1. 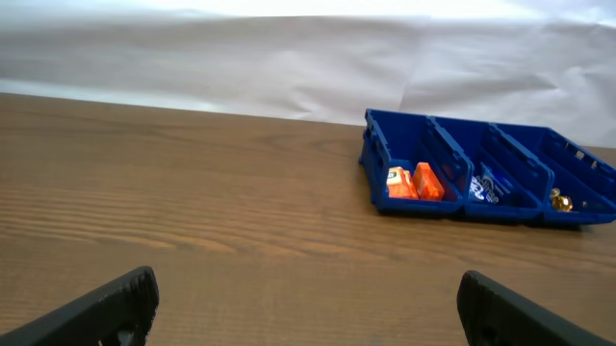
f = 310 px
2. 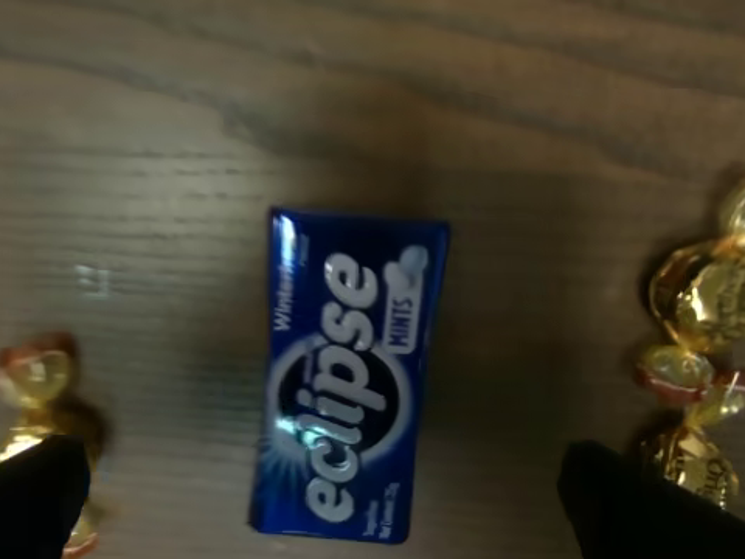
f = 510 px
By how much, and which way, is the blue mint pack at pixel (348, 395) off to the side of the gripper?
0.004 metres to the right

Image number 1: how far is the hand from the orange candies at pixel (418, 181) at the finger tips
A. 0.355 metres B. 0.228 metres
A

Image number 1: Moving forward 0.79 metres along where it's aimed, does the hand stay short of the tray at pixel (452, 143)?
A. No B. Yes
A

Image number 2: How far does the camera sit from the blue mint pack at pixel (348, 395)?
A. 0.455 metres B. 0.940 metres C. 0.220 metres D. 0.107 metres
D

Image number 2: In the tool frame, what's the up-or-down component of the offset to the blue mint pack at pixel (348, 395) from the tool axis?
0.003 metres up

